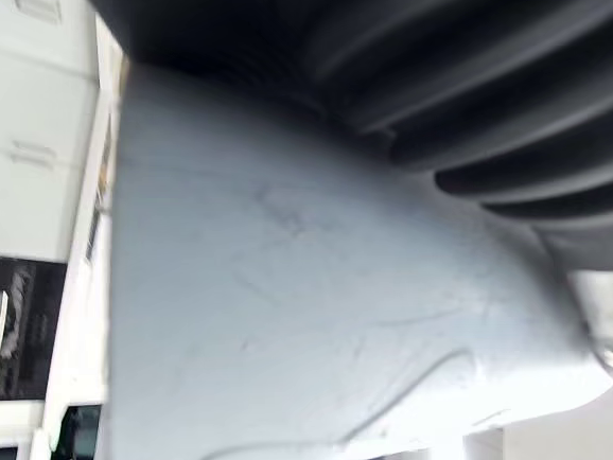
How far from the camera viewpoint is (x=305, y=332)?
7.3 cm

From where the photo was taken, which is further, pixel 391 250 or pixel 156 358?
pixel 391 250

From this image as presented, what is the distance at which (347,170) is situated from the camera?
3.11 inches

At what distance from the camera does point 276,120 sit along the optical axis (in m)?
0.074

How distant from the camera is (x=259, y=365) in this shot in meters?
0.069

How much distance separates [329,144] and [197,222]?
3.5cm

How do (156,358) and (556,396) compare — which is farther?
(556,396)

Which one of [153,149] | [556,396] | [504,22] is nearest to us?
[504,22]

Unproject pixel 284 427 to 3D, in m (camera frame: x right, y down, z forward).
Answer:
(-0.005, 0.044, 0.070)

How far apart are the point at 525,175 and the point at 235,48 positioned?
66 millimetres

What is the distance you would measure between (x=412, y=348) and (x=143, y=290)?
63mm

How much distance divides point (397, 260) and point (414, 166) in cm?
2.4

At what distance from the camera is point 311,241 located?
2.96 inches

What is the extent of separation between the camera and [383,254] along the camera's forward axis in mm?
81

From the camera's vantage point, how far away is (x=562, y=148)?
0.064 metres

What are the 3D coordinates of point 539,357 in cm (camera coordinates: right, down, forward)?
(7.6, 4.2, 10.0)

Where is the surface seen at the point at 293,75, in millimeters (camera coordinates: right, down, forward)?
(-3, -31, 66)

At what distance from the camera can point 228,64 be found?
0.216 feet

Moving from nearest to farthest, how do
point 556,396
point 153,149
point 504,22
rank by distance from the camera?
point 504,22 → point 153,149 → point 556,396

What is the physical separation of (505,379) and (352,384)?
0.049 m

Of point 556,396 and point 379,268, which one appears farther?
point 556,396

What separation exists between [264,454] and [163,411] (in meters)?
0.024

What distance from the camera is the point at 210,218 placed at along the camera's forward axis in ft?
0.228
